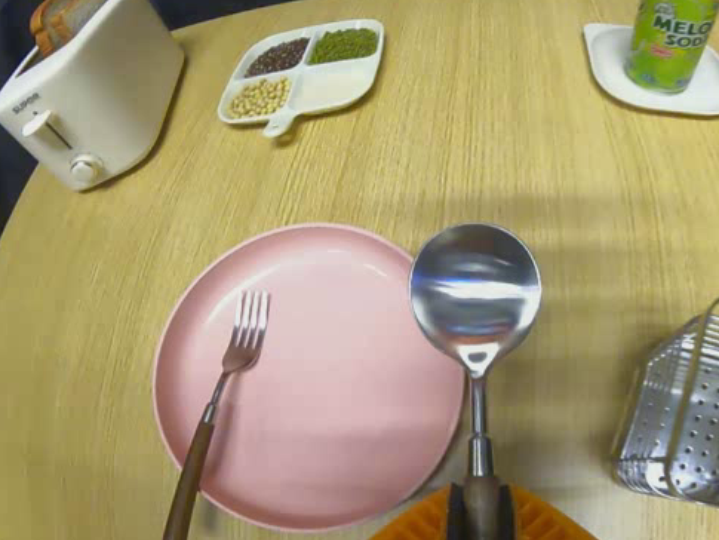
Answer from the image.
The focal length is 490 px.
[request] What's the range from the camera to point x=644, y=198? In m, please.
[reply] Approximately 0.302 m
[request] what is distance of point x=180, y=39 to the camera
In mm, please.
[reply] Approximately 631 mm
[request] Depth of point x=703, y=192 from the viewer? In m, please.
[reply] Approximately 0.289 m
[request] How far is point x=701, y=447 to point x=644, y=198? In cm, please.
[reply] Approximately 20.3 cm
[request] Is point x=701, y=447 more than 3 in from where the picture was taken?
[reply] Yes
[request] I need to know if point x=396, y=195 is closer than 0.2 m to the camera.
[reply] No
